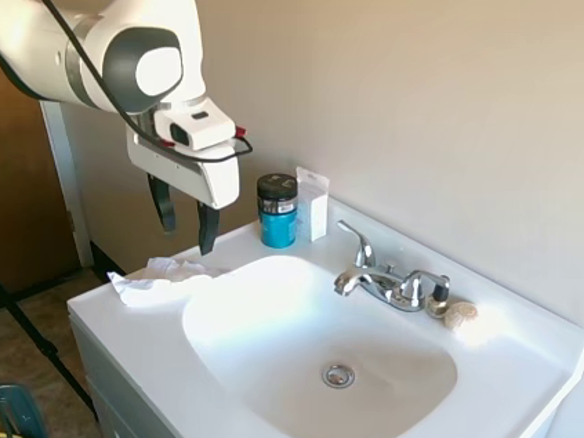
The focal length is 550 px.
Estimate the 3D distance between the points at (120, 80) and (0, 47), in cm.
12.8
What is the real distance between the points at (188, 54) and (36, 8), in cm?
15.5
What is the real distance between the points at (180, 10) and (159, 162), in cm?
20.3
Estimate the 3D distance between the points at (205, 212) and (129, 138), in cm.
15.9
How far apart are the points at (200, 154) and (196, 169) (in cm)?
3.9
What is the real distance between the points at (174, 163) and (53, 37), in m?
0.202
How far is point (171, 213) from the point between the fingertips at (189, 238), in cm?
4.7
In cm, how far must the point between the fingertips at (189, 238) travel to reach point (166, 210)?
5.2
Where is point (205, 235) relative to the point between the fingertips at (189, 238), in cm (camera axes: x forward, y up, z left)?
-5.4, 0.2, -3.3
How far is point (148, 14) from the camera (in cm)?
55.9
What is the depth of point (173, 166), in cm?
70.4
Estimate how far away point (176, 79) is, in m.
0.585
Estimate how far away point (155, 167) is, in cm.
73.6
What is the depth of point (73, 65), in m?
0.534
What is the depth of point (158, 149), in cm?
71.8
